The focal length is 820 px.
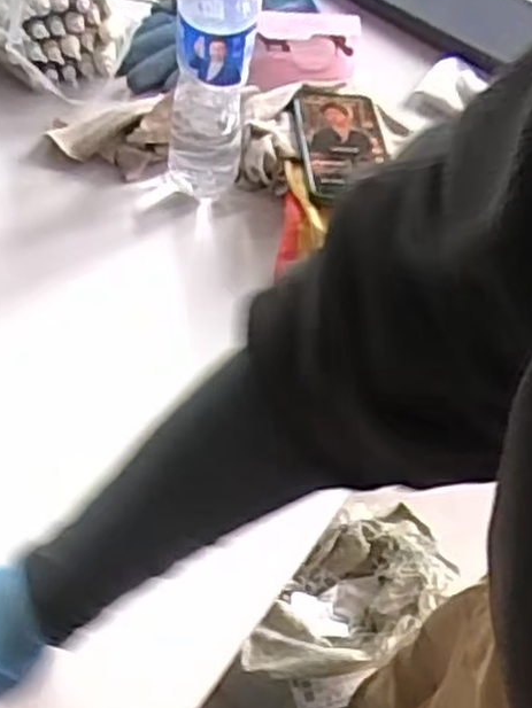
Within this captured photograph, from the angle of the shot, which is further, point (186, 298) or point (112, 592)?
point (186, 298)

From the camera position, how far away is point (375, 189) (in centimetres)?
31.0

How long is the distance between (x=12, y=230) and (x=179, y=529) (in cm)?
39.2

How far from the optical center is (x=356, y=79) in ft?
2.927

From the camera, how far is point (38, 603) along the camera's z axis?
0.422 meters

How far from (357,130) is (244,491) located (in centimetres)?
47.9

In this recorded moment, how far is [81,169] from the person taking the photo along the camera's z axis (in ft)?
2.512

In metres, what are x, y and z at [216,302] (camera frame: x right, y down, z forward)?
(-0.046, -0.043, 0.718)

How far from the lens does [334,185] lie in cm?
72.1

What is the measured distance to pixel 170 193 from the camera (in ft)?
2.514

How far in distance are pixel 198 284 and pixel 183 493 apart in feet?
1.115

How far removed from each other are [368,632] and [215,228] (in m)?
0.640

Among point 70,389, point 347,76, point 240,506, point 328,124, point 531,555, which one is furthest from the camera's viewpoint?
point 347,76

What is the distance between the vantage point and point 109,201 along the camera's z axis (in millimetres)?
754

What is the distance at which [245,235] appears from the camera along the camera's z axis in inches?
29.45

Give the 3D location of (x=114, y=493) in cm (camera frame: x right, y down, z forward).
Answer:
(-7.8, 7.2, 40.5)

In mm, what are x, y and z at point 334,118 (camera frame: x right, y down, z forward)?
(57, -212, 798)

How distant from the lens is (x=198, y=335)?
0.710 metres

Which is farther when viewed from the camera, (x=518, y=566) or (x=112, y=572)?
(x=112, y=572)

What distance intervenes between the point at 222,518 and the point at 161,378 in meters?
0.307

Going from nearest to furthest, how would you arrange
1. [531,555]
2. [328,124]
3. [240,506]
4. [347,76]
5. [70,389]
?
[531,555], [240,506], [70,389], [328,124], [347,76]

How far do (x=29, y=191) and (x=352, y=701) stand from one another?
31.30 inches

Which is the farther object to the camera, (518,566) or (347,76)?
(347,76)
